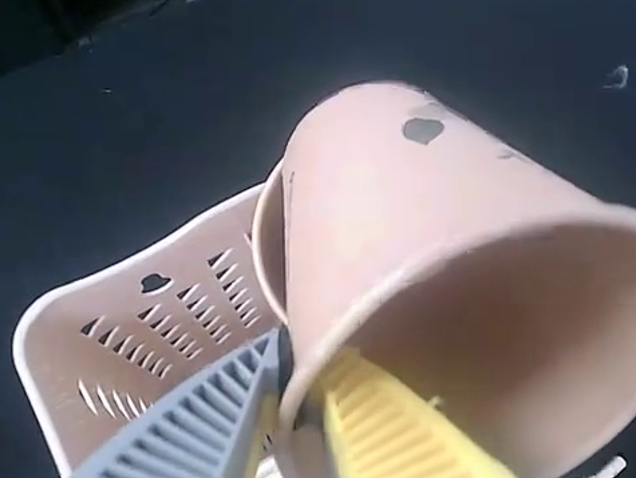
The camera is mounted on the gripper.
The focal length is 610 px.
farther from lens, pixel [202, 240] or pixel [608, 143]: Pixel [608, 143]
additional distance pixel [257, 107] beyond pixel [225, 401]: 28.1 cm
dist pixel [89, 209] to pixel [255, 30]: 15.6 cm
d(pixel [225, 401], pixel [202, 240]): 12.5 cm
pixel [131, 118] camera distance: 38.5 cm
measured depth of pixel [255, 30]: 40.2 cm
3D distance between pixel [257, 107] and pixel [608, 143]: 21.9 cm
